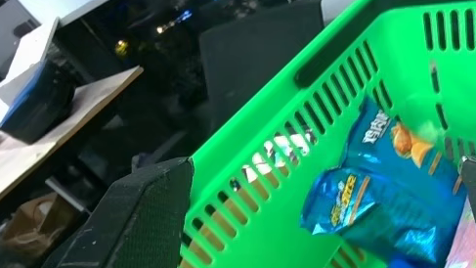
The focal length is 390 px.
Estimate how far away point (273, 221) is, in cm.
30.0
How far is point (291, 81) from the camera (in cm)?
30.3
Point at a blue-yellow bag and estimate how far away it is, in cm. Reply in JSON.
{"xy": [378, 199], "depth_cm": 29.3}
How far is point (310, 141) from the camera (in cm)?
31.7
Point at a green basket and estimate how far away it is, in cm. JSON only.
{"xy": [373, 43], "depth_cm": 34.9}
